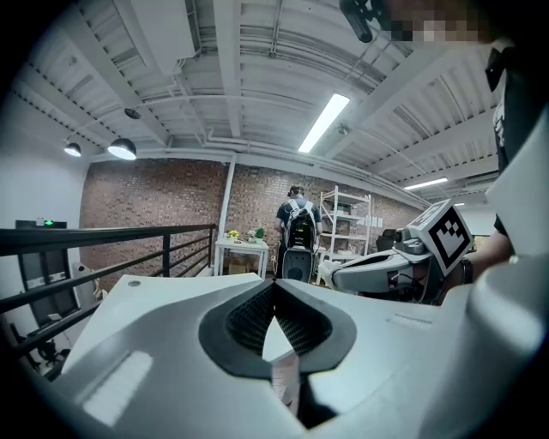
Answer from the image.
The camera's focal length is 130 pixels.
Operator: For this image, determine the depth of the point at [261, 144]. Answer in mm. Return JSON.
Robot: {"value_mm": 2287}
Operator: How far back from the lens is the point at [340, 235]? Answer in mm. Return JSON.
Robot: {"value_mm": 2416}
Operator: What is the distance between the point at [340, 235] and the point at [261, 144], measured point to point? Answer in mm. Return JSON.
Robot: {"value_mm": 2359}
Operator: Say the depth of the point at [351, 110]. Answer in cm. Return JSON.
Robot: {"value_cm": 154.7}
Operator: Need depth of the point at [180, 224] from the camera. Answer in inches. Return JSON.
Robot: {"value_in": 97.3}
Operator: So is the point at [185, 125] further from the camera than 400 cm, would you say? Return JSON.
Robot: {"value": false}
